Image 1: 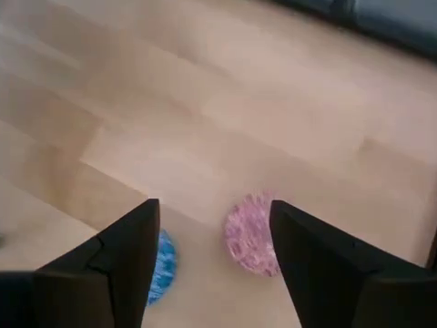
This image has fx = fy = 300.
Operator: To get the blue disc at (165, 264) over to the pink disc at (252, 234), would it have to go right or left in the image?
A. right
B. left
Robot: A
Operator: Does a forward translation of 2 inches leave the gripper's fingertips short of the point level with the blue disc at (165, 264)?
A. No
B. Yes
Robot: B
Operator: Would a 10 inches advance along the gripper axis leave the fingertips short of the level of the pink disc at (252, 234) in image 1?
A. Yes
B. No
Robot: B
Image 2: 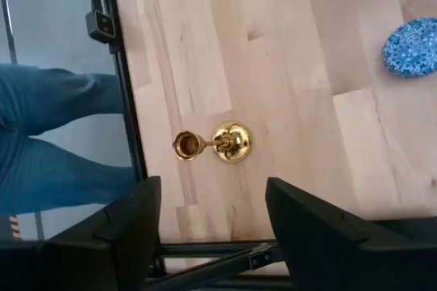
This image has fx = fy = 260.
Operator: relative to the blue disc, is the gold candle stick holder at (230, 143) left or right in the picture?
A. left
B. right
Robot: A
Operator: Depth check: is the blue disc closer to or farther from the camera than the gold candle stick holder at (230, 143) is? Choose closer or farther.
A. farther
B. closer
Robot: B
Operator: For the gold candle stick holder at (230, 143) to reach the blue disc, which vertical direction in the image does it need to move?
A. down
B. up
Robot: B
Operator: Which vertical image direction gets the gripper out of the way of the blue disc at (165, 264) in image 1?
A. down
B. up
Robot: B
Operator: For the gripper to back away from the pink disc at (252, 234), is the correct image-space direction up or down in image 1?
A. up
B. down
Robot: A
